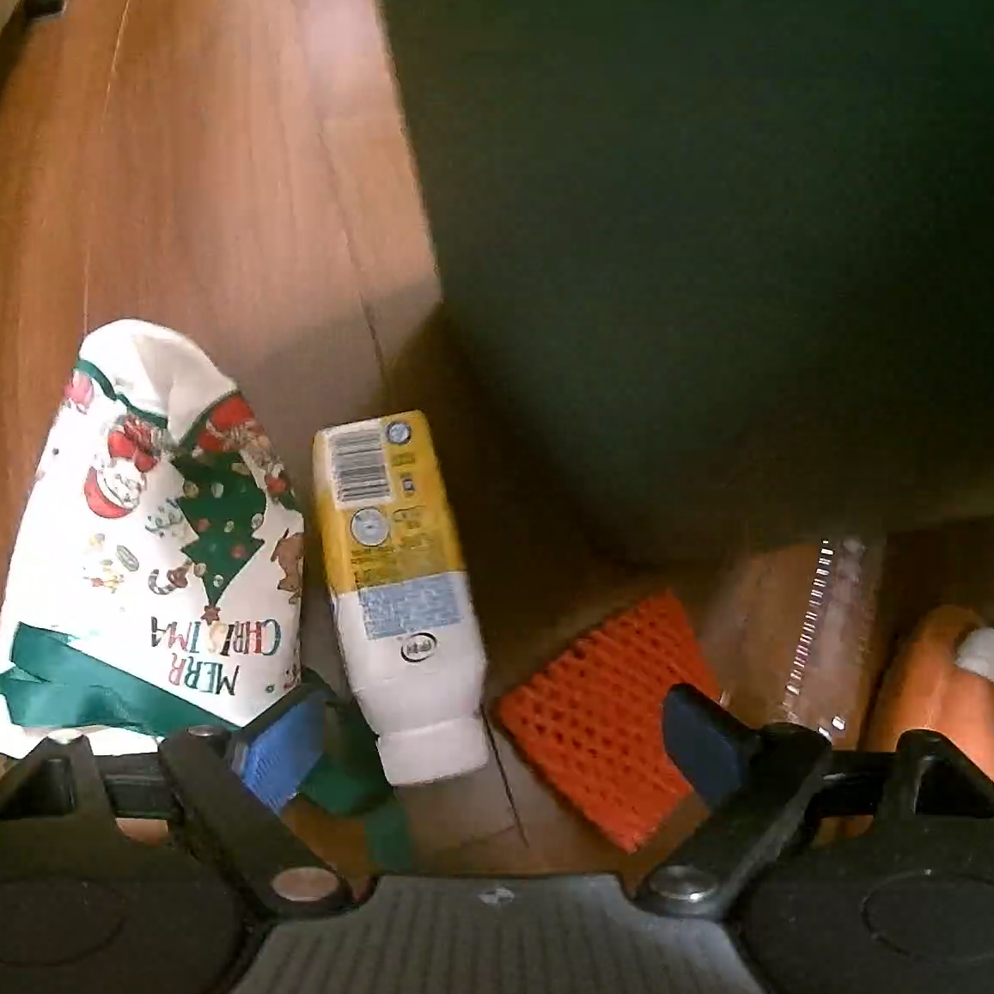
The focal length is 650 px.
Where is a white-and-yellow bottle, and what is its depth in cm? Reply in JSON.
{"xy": [394, 559], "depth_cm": 21.6}
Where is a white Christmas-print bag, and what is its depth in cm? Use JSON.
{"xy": [150, 606], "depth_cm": 22.3}
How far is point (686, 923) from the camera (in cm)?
5.2
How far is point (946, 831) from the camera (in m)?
0.058
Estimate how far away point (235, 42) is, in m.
0.328
